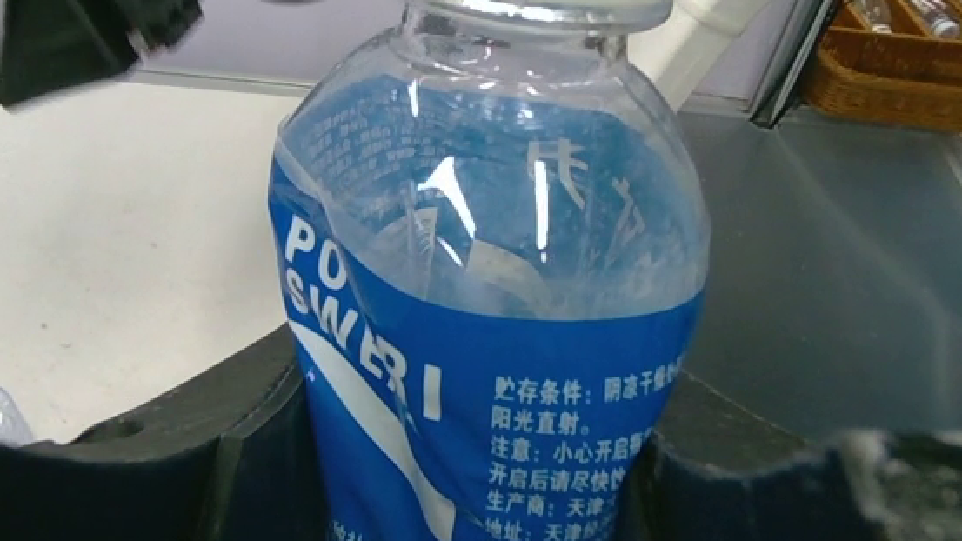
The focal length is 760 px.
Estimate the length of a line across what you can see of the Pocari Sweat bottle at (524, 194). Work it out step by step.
Actual size ≈ 4.9 cm
Opposite edges: (270, 194), (700, 194)
Size in the image = 700 - 270 = 430 px
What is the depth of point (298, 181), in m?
0.083
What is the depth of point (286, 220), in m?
0.086
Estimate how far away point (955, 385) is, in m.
0.646
